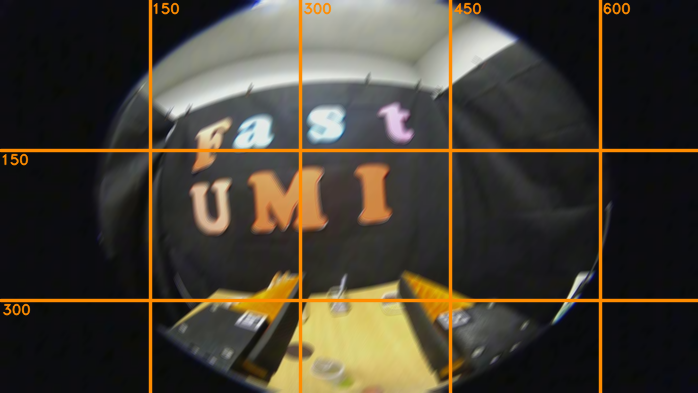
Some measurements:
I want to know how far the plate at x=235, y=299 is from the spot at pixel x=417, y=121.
roughly 143.8 centimeters
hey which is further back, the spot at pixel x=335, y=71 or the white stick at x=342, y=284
the spot at pixel x=335, y=71
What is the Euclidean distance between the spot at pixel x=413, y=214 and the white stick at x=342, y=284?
roughly 48.7 centimeters
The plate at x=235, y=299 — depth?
roughly 56.0 centimeters
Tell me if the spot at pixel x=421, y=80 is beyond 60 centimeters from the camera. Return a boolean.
true
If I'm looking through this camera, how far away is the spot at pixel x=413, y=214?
roughly 83.2 centimeters
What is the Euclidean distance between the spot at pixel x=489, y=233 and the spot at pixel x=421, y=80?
roughly 142.6 centimeters
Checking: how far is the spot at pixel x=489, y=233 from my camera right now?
roughly 72.9 centimeters
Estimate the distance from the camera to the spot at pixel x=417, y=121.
roughly 90.5 centimeters
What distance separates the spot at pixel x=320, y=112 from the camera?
roughly 81.8 centimeters
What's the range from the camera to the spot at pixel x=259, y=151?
roughly 75.5 centimeters
